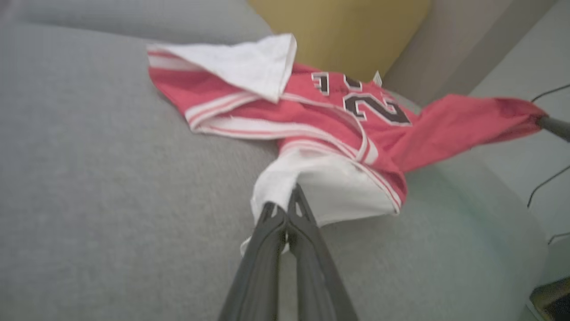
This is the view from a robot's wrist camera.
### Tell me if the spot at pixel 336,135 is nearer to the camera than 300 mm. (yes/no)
yes

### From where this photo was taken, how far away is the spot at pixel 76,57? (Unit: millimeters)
198

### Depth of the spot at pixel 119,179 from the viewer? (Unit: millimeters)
134

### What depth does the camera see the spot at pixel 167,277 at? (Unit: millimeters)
113

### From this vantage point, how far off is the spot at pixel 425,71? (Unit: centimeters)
64.8

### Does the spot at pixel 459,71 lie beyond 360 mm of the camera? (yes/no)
yes

